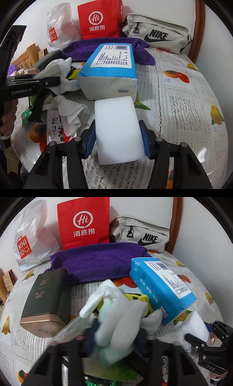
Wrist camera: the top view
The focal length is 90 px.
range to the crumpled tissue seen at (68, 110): 121 millimetres
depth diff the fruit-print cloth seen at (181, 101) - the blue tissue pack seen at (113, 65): 25 millimetres
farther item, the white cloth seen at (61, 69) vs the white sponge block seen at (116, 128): the white cloth
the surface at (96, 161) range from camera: 94 millimetres
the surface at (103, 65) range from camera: 126 millimetres
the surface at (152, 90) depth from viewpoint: 172 millimetres
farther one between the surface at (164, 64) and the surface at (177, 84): the surface at (164, 64)
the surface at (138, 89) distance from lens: 174 millimetres
